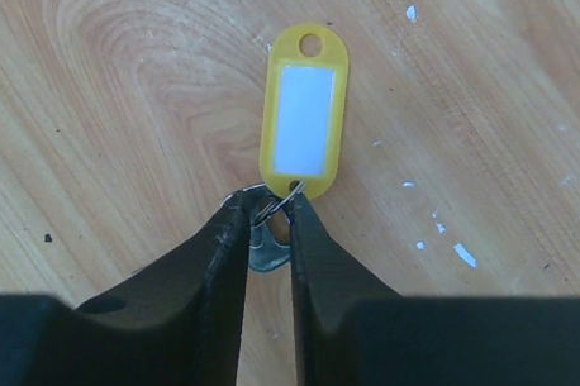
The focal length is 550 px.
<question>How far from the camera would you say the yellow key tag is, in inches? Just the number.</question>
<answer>5.9</answer>
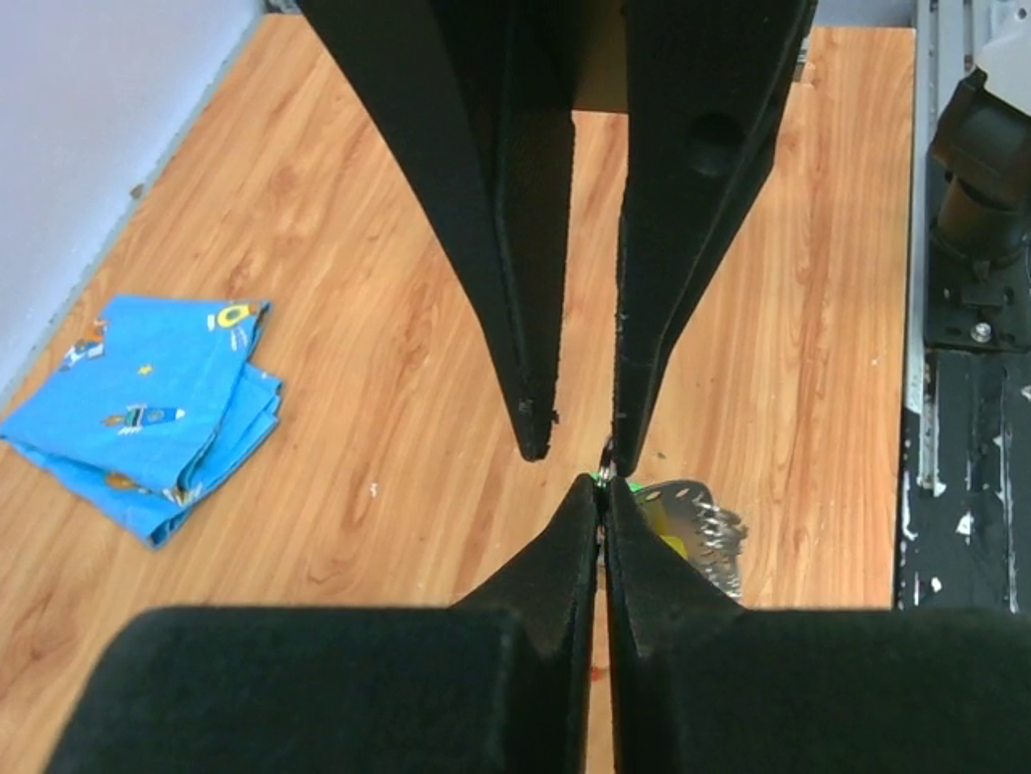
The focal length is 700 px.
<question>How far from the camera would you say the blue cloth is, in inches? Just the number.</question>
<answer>20.6</answer>
